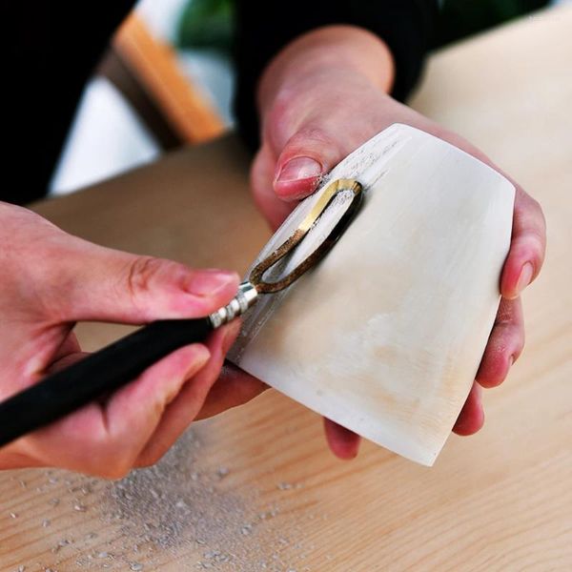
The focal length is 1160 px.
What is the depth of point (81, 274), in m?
0.350
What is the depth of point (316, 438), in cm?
42.5
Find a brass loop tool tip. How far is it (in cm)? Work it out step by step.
Pixel: (289, 248)
Endpoints: (214, 326), (359, 185)
Span in pixels = sqrt((359 - 214)^2 + (326 - 185)^2) = 202 px
Actual span ≈ 6.4 cm
Distance = focal length * actual span / span in pixels = 1160 * 6.4 / 202 = 36.8 cm
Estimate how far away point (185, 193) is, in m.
0.527
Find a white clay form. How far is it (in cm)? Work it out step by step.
Pixel: (393, 296)
Endpoints: (338, 421), (453, 147)
Span in pixels = sqrt((453 - 338)^2 + (421 - 147)^2) = 297 px
Actual span ≈ 9.2 cm
Distance = focal length * actual span / span in pixels = 1160 * 9.2 / 297 = 35.9 cm
